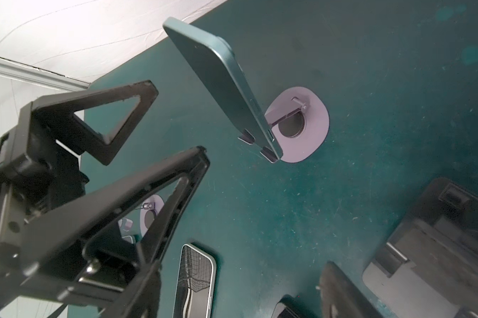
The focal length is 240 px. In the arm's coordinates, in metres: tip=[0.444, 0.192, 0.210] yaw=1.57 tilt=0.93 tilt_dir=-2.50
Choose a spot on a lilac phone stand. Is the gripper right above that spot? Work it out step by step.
Lilac phone stand: at (311, 126)
Where the gripper would land: (357, 229)
Gap right in the picture ≈ -0.036 m
Gap up in the picture ≈ 0.105 m
Picture right, in the arm's axes = (cos(yaw), sin(yaw)) = (cos(1.57), sin(1.57)) = (0.001, 1.000)
Picture up, in the arm's axes = (-sin(yaw), cos(yaw)) = (-1.000, 0.001)
Move = gap right × picture right + gap up × picture up = -0.036 × (0.001, 1.000) + 0.105 × (-1.000, 0.001) = (-0.105, -0.036) m
Goal = tip + move = (0.444, 0.192) + (-0.105, -0.036) = (0.339, 0.156) m
Length of the move = √((-0.105)² + (-0.036)²) = 0.111 m
Lined up (within 0.02 m)? 0.111 ≥ 0.02, so no
